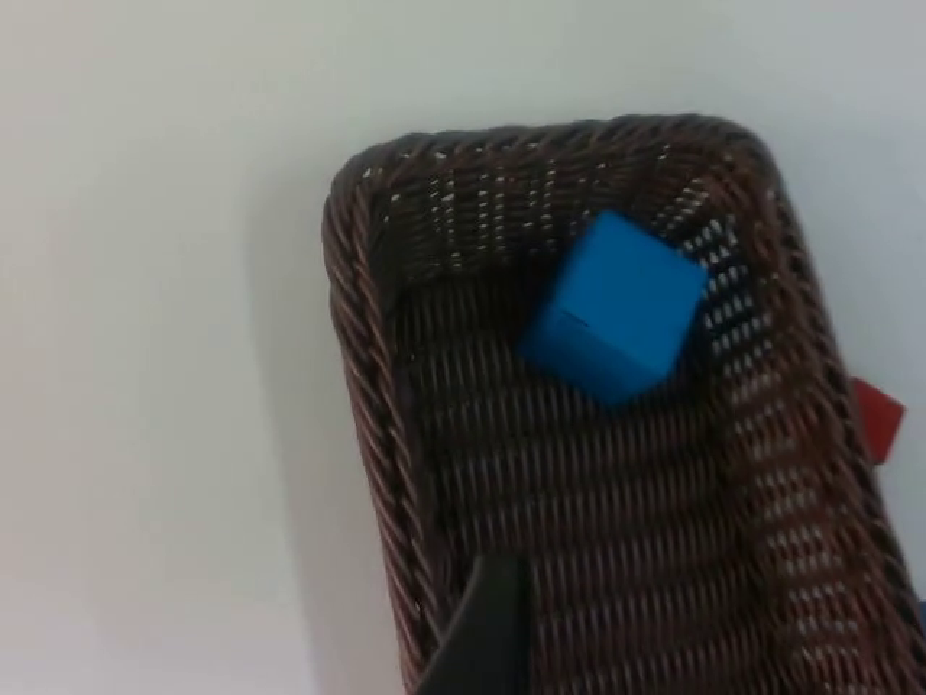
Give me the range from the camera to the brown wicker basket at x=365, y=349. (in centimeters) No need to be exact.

30 cm

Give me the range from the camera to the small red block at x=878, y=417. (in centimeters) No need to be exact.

40 cm

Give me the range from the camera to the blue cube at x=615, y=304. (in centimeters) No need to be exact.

33 cm

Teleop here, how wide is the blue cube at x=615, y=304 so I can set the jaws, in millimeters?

54 mm

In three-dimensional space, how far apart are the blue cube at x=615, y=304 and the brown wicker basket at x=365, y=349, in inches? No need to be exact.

4 in

